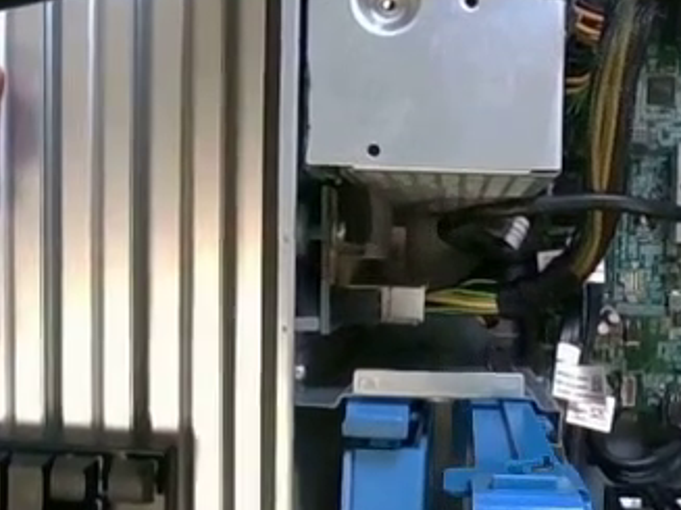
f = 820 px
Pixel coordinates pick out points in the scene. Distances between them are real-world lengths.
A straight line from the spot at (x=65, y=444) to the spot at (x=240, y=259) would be 11.1 cm long.
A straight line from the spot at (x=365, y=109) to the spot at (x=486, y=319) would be 11.9 cm long.
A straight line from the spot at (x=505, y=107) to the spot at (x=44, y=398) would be 28.0 cm long.
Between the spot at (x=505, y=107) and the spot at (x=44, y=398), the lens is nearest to the spot at (x=505, y=107).
